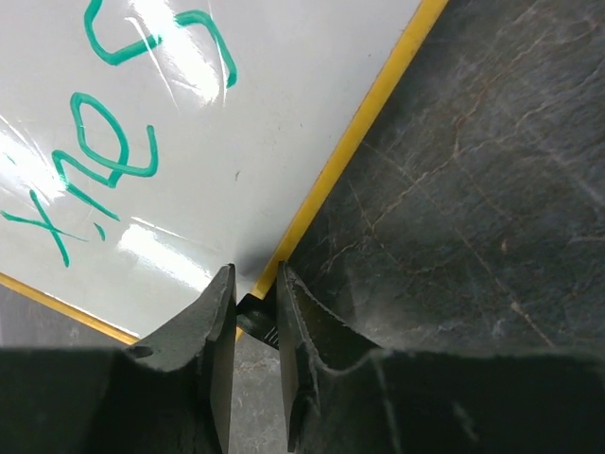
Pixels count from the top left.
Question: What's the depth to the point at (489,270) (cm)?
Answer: 12.3 cm

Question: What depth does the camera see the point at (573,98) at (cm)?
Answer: 10.8 cm

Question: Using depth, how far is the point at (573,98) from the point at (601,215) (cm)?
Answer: 3.0 cm

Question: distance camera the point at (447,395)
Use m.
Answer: 0.033 m

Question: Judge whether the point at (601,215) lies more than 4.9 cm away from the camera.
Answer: yes

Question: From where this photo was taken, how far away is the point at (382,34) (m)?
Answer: 0.113 m

